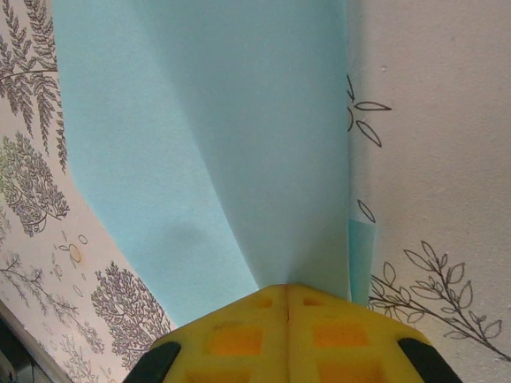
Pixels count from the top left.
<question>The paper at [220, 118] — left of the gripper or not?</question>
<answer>yes</answer>
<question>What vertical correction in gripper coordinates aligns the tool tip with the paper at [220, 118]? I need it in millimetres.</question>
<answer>46 up</answer>
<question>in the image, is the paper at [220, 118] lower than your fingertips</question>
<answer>no</answer>
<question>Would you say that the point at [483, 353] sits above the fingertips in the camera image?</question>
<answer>no</answer>
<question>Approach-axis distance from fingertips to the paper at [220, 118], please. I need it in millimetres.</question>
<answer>16</answer>
